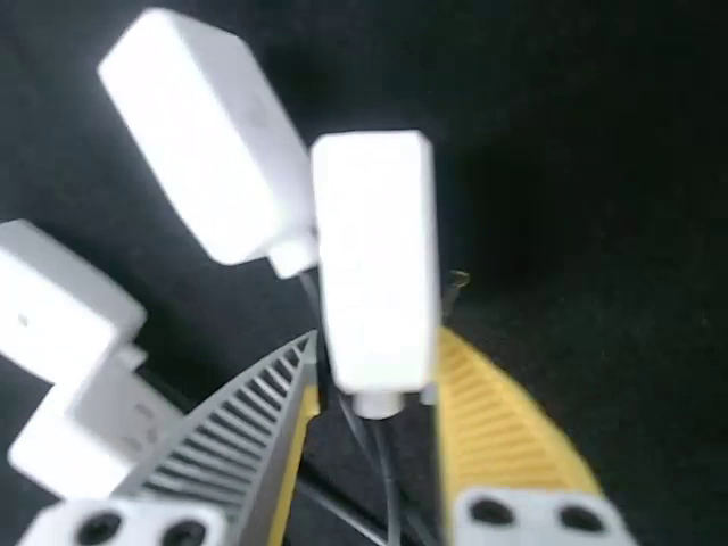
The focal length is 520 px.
<question>In three-dimensional space, how far apart are the spot at pixel (472,322) and the white outlet socket @ (371,228)?</question>
<answer>That's roughly 5.4 centimeters.</answer>
<question>In three-dimensional space, how far apart are the spot at pixel (333,25) and the white block @ (204,137)?</question>
<answer>That's roughly 4.9 centimeters.</answer>
<question>In three-dimensional space, how far apart are the spot at pixel (104,267) and the spot at pixel (32,515)?</question>
<answer>That's roughly 10.8 centimeters.</answer>
<question>In three-dimensional space, how far apart are the spot at pixel (333,162) and the spot at pixel (605,372)?</question>
<answer>That's roughly 9.3 centimeters.</answer>
<question>How far back from the lens is the white block @ (204,137)?</question>
<answer>It's 10.5 centimeters away.</answer>
<question>What's the distance to the spot at pixel (333,25) from the camera position?</question>
<answer>Roughly 12.9 centimeters.</answer>
